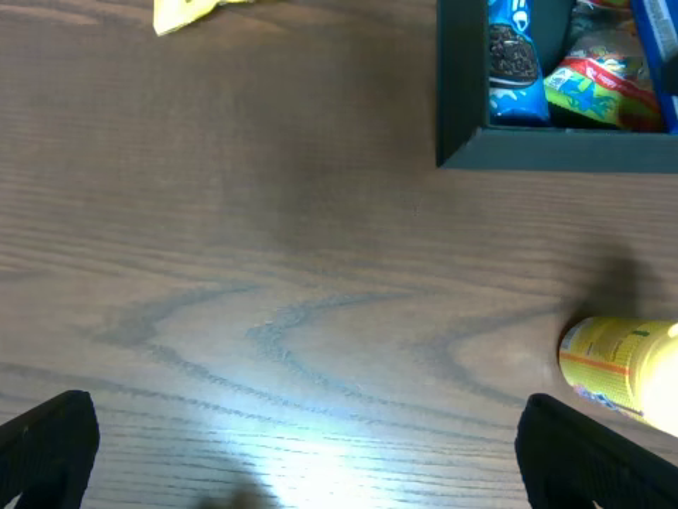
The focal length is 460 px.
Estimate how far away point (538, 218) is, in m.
0.310
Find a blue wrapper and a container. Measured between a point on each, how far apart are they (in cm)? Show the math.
Blue wrapper: at (517, 101), depth: about 25.9 cm
Container: at (661, 369), depth: about 21.3 cm
Offset in the image plane: about 14.9 cm
Depth offset = 25.9 - 21.3 = 4.6 cm
Straight-line distance = sqrt(offset in the image plane^2 + depth offset^2) = sqrt(14.9^2 + 4.6^2) = 15.6 cm
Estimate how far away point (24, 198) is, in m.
0.317
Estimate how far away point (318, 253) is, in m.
0.310
